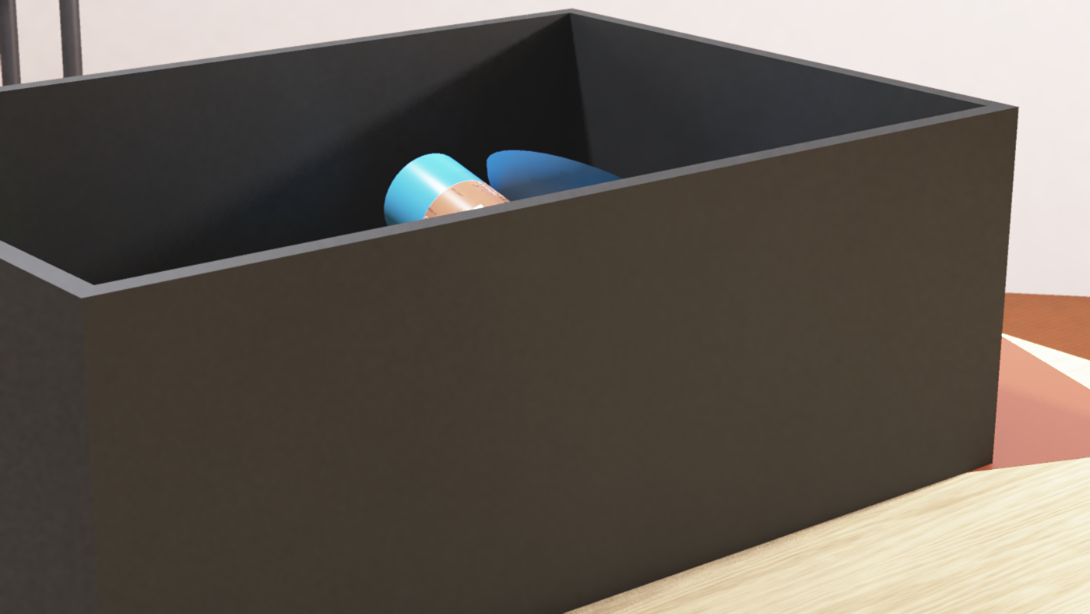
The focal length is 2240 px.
What is the depth value of point [667, 150] (cm)? Digits only. 151.3
Estimate the distance between the camera and point [516, 241]. (in cm) Digits only. 107.0
Estimate the distance that separates point [595, 320] and point [797, 394]. (in cm) Digits only. 16.3
